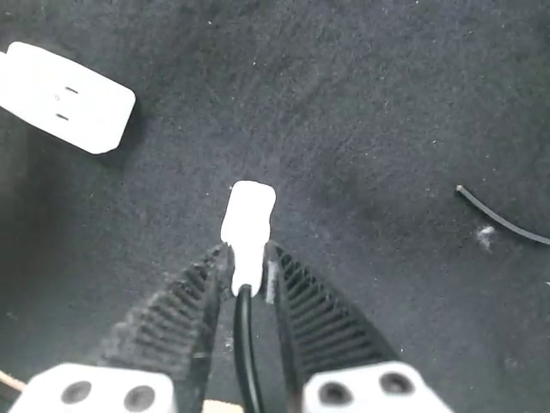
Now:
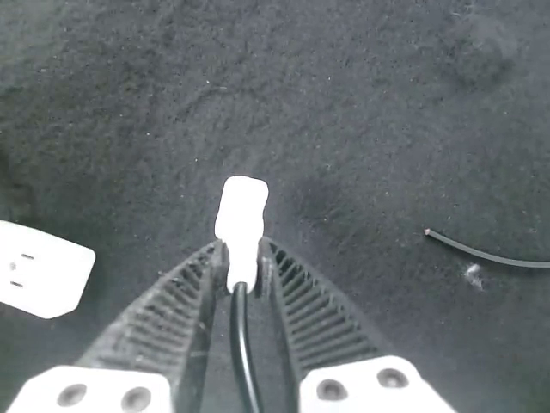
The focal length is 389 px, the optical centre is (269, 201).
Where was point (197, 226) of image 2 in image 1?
[239, 133]
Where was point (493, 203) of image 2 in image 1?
[531, 175]
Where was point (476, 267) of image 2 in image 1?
[491, 229]
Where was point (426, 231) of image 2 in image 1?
[458, 187]
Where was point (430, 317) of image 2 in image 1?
[433, 262]
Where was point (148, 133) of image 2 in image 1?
[206, 19]
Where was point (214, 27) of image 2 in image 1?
out of view
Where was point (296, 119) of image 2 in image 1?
[368, 40]
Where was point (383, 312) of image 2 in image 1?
[393, 249]
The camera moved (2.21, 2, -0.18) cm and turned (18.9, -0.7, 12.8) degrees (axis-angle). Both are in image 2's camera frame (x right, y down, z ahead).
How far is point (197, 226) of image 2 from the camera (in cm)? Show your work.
Same point in image 1: (239, 133)
Lens distortion: small
With the camera's turn undone = (239, 133) rotated by (-18.9, 0.7, -12.8) degrees = (244, 269)
Disparity in x = 244 − 197 = 47 px
Pixels from centre = 244 − 269 = -25 px
Depth = (focal length × move right − pixels from centre × move ahead) / disparity = (389 × 2.21 − (-25) × (-0.18)) / 47 = (859.69 − 4.5) / 47 = 855.19 / 47 = 18.2 cm
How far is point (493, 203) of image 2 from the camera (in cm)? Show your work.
Same point in image 1: (531, 175)
Lens distortion: small
With the camera's turn undone = (531, 175) rotated by (-18.9, 0.7, -12.8) degrees = (542, 245)
Disparity in x = 542 − 493 = 49 px
Pixels from centre = 542 − 269 = 273 px
Depth = (focal length × move right − pixels from centre × move ahead) / disparity = (389 × 2.21 − 273 × (-0.18)) / 49 = (859.69 − (-49.14)) / 49 = 908.83 / 49 = 18.5 cm
